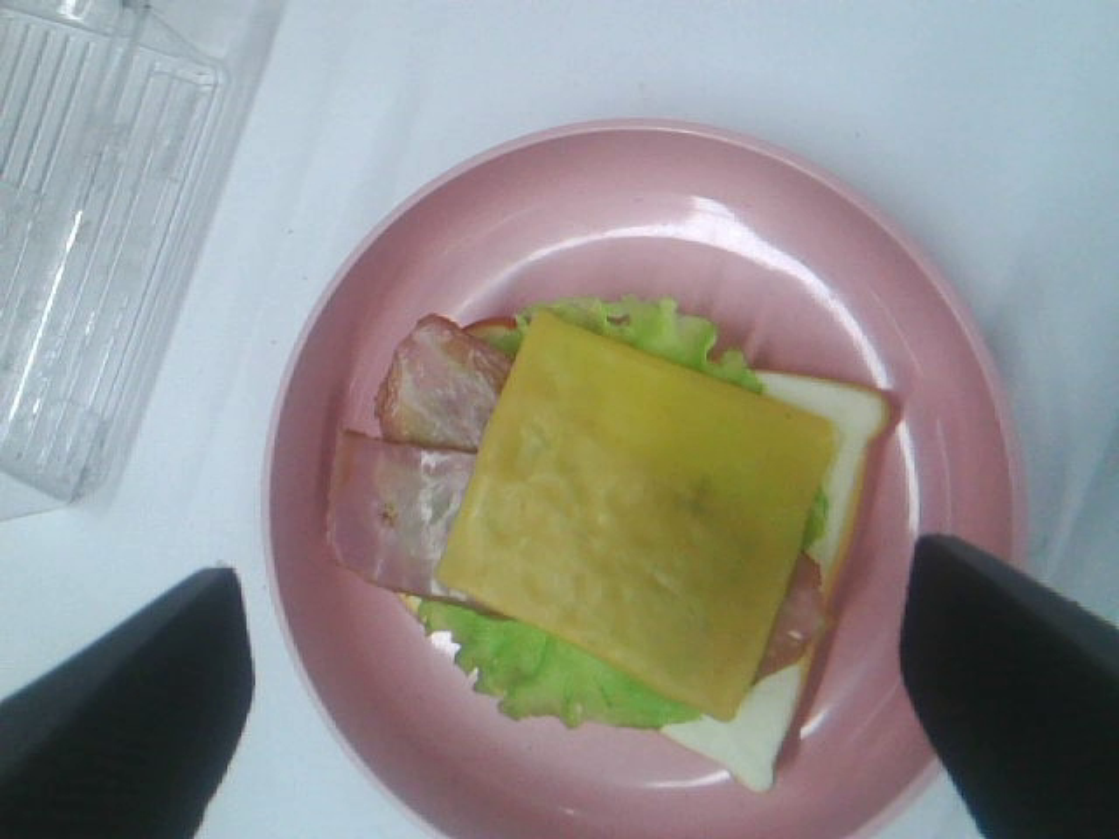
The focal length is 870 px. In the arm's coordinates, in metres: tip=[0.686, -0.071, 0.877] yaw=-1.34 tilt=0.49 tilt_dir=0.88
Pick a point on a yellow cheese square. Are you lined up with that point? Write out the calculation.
Yellow cheese square: at (642, 488)
Where the gripper would land: (673, 520)
Offset right in the picture ≈ -0.008 m
Offset up in the picture ≈ 0.008 m
Picture right, in the arm's axes = (cos(yaw), sin(yaw)) = (cos(-1.34), sin(-1.34)) = (0.229, -0.973)
Picture up, in the arm's axes = (-sin(yaw), cos(yaw)) = (0.973, 0.229)
Move = offset right * picture right + offset up * picture up = -0.008 * (0.229, -0.973) + 0.008 * (0.973, 0.229) = (0.006, 0.010) m
Target = tip + move = (0.686, -0.071) + (0.006, 0.010) = (0.692, -0.061) m
Distance to move = sqrt(0.006^2 + 0.010^2) = 0.012 m
Lined up (within 0.02 m)? 0.012 < 0.02, so yes
